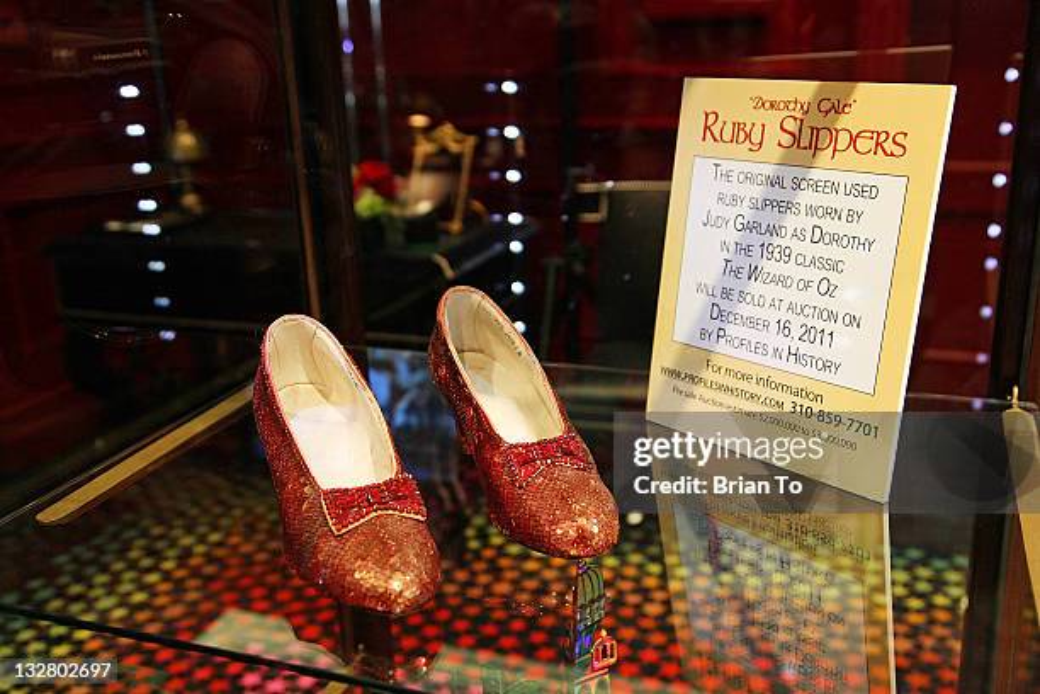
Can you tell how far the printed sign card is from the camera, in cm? Roughly 99.3 cm.
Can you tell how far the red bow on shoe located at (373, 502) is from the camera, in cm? Roughly 90.1 cm.
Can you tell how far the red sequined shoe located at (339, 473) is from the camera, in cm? Roughly 97.2 cm.
